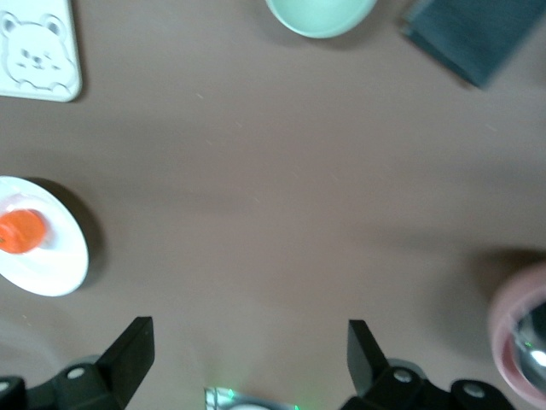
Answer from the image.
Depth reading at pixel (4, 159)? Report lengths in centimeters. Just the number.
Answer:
55.3
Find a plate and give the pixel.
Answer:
(53, 266)
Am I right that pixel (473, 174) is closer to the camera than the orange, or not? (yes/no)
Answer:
Yes.
